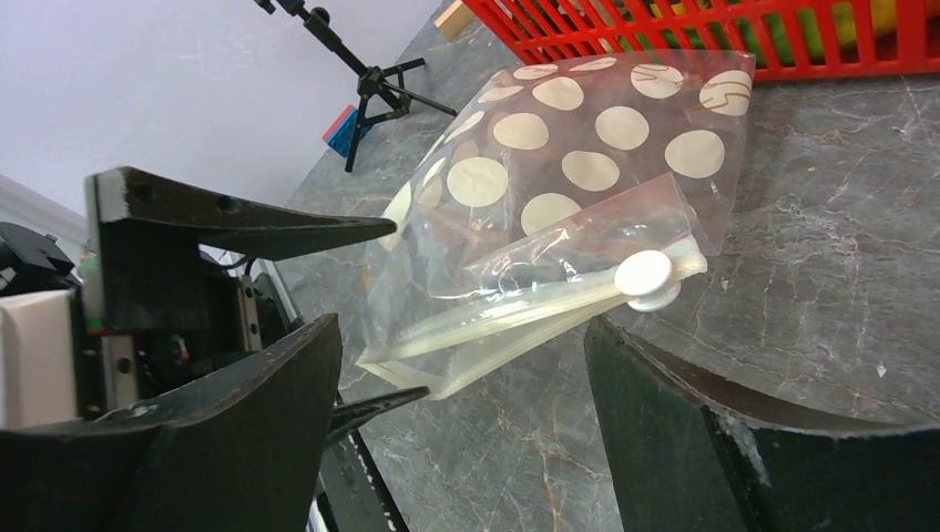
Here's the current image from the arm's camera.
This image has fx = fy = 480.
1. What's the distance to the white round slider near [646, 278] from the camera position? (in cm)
around 12.9 centimetres
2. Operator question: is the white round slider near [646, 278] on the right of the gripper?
yes
